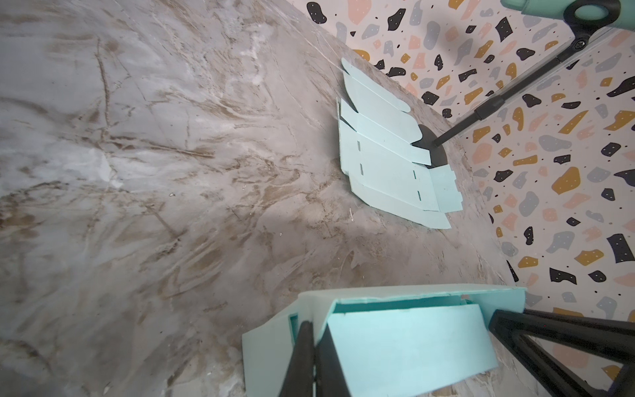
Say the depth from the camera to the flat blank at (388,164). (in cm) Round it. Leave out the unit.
40
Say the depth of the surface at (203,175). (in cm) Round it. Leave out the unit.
21
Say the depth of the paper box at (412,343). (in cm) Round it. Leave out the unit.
12
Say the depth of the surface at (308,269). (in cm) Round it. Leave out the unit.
24
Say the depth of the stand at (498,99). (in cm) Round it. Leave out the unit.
40
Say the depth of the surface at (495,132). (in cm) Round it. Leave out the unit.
68
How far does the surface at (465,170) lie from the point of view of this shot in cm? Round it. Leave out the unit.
61
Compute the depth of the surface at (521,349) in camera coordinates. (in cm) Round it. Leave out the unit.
15
